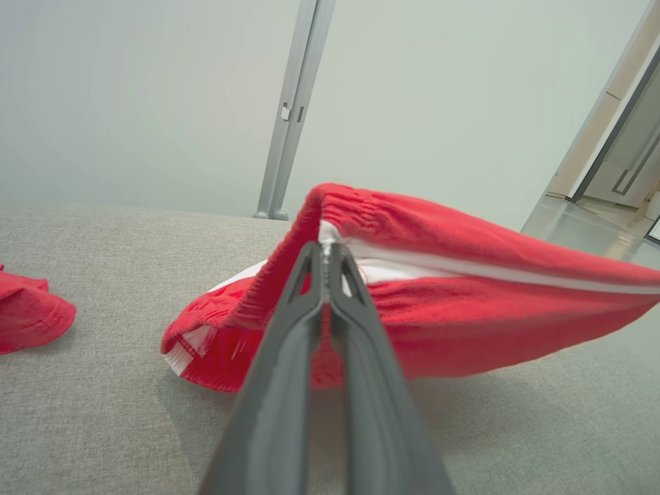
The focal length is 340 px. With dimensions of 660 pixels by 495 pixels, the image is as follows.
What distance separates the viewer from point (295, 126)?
73.3cm

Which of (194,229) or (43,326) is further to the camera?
(194,229)

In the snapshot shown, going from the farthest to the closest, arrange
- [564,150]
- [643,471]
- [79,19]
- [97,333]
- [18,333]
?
[564,150] → [79,19] → [643,471] → [97,333] → [18,333]

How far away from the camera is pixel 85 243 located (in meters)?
0.31

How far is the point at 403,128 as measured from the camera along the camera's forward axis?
0.84 metres

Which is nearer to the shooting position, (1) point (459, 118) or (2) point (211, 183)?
(2) point (211, 183)

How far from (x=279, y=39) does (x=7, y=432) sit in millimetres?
682

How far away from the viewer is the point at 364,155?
839 millimetres

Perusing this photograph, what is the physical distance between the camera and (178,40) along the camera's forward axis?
55.8 centimetres

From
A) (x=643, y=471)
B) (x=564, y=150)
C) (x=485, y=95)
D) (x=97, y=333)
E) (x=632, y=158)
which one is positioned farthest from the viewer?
(x=632, y=158)

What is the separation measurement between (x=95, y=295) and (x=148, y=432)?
125mm

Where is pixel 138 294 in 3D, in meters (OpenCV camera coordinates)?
(-0.159, 0.039, 0.270)

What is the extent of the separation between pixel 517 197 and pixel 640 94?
3486mm

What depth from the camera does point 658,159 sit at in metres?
3.80

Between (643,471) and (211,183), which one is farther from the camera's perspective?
(211,183)

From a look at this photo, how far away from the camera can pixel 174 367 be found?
205 millimetres

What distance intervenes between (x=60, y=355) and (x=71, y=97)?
0.54m

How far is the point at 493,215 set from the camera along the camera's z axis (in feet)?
3.77

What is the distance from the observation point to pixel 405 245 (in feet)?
0.42

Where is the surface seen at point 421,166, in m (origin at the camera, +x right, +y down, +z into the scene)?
(0.250, -0.223, 0.928)

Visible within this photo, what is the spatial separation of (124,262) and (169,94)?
0.44 metres

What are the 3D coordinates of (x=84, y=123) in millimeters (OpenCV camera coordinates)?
(-442, -224, 564)

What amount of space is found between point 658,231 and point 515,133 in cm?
330.2
